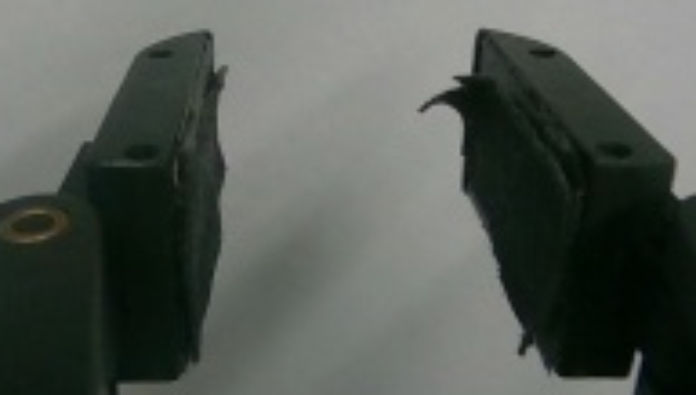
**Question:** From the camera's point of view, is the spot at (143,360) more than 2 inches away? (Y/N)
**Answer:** Y

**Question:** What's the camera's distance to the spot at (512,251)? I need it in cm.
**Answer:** In this image, the depth of the spot at (512,251) is roughly 9.3 centimetres.

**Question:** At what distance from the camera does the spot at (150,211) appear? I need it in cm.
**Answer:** Measured from the camera, the spot at (150,211) is 7.6 centimetres away.

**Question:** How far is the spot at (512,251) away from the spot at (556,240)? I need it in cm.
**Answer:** From the spot at (512,251) to the spot at (556,240) it is 1.2 centimetres.

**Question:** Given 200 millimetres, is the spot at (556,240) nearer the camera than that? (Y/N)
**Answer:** Y

